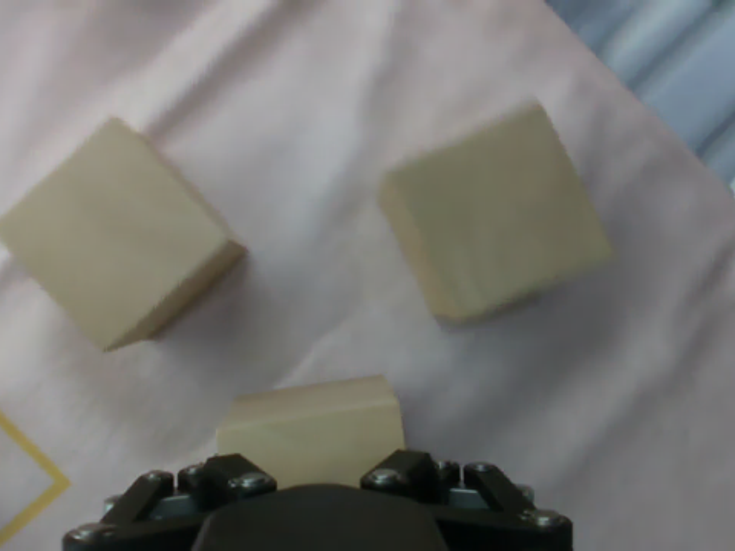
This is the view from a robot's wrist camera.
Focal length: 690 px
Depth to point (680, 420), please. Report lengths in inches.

12.1

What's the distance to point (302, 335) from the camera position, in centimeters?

29.6

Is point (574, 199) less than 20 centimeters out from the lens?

nope

